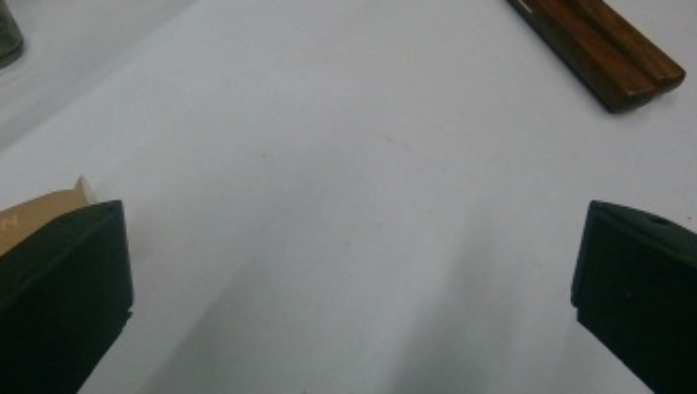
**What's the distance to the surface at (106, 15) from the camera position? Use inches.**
6.7

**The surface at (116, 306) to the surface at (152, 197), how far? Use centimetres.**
5.8

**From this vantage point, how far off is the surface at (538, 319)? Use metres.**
0.126

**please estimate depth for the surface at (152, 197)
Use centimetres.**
13.0

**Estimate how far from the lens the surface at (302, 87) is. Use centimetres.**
16.3

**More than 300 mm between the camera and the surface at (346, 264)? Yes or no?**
no

